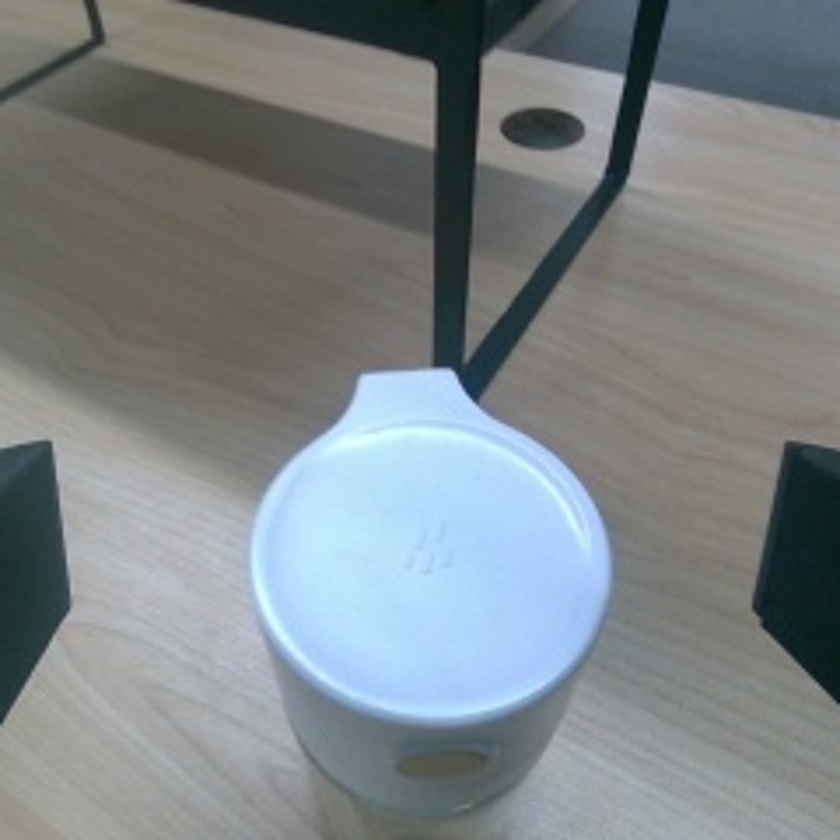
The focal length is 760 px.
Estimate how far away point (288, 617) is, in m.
0.137
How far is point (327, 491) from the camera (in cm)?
15.2
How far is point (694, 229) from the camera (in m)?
0.421
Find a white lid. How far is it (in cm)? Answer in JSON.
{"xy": [432, 554], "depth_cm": 14.3}
